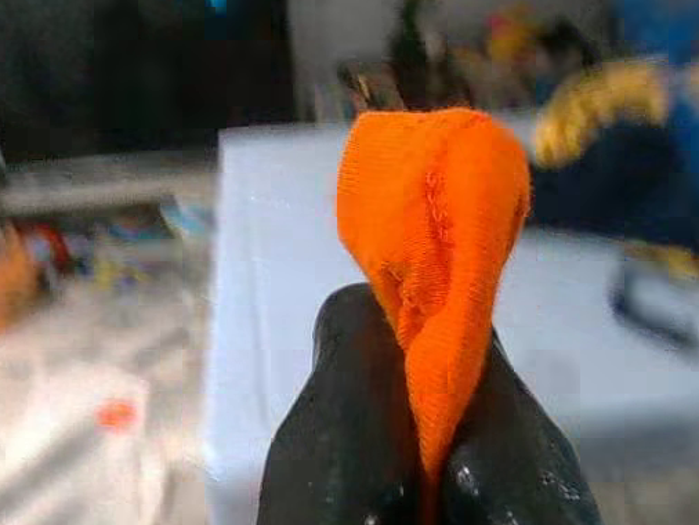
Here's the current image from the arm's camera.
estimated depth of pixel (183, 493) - 111.9 cm
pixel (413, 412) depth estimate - 6.2 cm
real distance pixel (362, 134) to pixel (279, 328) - 28.4 cm
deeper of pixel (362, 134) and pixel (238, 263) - Pixel (238, 263)
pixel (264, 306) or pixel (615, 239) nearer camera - Pixel (264, 306)
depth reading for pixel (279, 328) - 35.3 cm
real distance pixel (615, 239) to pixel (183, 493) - 100.0 cm
